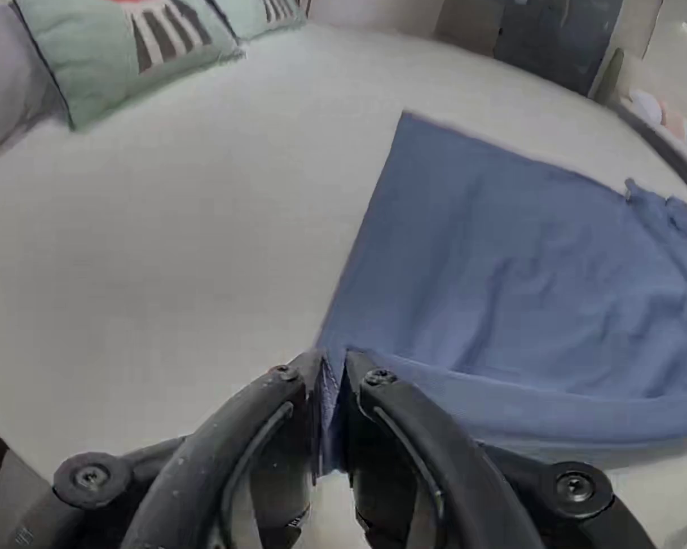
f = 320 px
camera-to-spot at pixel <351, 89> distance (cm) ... 49.2
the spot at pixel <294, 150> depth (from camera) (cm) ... 33.9
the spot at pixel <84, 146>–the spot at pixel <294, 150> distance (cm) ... 27.4
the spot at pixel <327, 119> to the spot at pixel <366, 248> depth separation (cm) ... 13.8
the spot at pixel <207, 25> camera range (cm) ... 42.9
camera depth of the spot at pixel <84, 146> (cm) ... 29.1
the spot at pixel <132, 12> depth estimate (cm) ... 30.6
